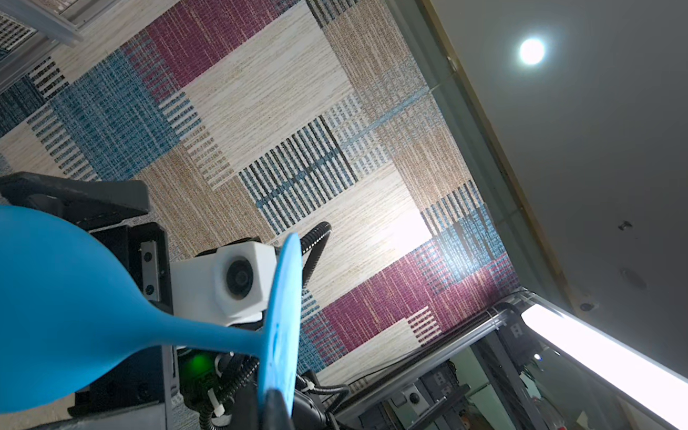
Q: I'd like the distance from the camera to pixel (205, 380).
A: Pixel (205, 380) sits about 12in away.
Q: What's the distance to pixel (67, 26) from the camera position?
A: 21in.
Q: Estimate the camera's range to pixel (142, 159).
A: The depth is 27in.
